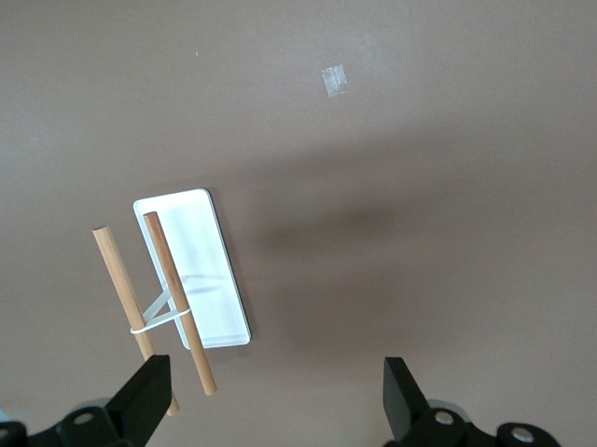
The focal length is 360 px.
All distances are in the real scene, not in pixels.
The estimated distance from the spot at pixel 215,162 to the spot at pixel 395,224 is 23.9 centimetres.
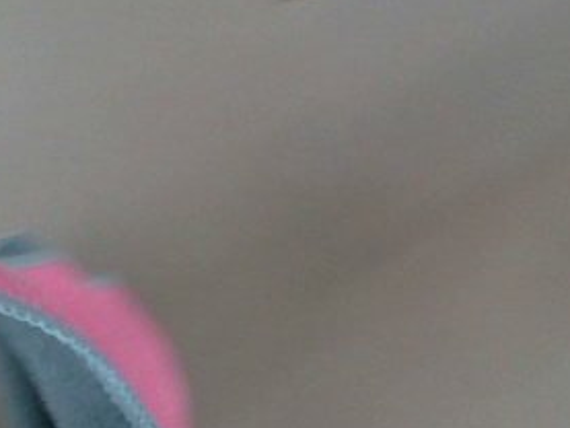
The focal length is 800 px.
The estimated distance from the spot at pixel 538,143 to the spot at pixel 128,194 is 37.6 centimetres.
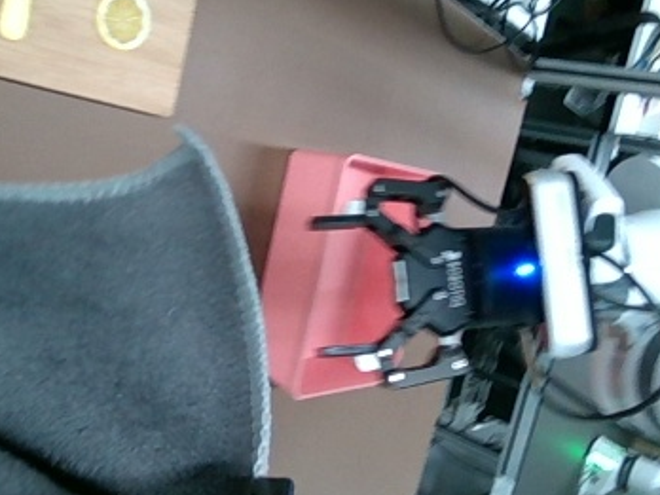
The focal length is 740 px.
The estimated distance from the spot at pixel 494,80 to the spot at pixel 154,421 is 130.3 centimetres.
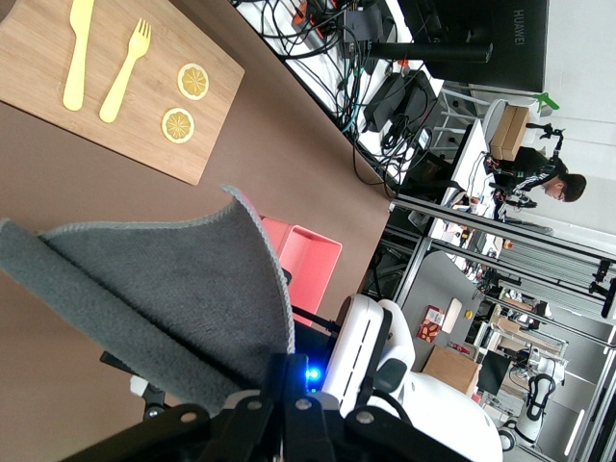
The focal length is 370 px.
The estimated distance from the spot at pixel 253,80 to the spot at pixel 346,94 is 33.0 centimetres.
